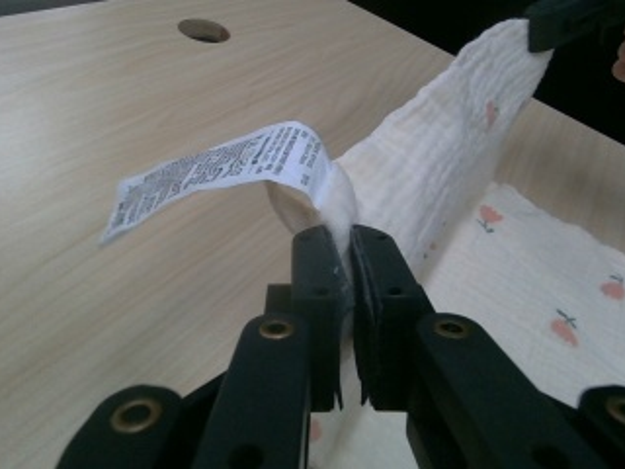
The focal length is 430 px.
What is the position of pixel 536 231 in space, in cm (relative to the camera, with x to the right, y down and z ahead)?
(16.9, -0.2, 32.4)

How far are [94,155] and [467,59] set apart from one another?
22.3cm

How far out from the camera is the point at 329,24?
19.44 inches

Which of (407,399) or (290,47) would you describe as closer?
(407,399)

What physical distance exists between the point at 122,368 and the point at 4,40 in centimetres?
28.7

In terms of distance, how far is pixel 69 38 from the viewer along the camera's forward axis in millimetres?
335

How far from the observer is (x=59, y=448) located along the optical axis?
0.154 metres

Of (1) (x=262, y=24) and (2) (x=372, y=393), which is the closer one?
(2) (x=372, y=393)

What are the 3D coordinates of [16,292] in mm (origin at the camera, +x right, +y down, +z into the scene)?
(-135, 26, 188)

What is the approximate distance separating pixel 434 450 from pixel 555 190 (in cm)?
36.9

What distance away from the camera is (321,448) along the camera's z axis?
0.586 feet

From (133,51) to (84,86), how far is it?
0.067m

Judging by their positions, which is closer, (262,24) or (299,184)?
(299,184)

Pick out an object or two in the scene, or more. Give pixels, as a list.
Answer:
- care label (219, 174)

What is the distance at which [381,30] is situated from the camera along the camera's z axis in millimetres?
524

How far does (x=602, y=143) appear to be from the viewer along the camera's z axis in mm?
464

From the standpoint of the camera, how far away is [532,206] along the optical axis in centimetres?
34.6

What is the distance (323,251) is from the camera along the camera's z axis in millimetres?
90
